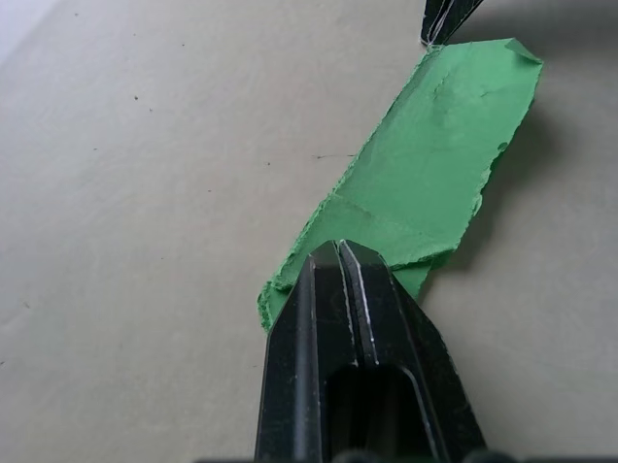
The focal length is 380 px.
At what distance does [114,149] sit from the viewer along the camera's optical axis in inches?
5.30

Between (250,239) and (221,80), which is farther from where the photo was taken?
(221,80)

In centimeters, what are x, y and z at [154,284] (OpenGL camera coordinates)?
(-4.3, -1.5, -10.7)

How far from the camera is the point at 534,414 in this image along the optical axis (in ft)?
0.272

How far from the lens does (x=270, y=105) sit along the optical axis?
137 mm

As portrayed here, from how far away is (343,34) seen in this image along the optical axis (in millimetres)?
151

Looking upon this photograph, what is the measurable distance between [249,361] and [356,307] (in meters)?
0.040

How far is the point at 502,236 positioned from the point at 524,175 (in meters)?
0.024

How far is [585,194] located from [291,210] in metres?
0.085

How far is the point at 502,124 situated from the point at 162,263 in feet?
0.356

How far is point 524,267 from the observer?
0.101m

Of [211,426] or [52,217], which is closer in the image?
[211,426]

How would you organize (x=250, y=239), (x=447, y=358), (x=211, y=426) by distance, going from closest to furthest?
(x=447, y=358) < (x=211, y=426) < (x=250, y=239)

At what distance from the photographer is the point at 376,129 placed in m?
0.124

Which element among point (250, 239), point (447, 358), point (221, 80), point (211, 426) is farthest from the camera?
point (221, 80)

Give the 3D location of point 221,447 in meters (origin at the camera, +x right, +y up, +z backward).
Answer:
(-0.020, -0.048, -0.085)

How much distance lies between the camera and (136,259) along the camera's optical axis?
11.1 cm

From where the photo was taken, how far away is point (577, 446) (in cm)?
7.9

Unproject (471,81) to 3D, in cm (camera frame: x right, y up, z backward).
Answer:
(5.3, 4.9, -12.4)

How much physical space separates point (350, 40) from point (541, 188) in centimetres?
9.0

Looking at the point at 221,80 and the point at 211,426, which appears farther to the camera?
the point at 221,80

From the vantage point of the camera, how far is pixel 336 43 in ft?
0.490

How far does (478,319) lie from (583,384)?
25mm
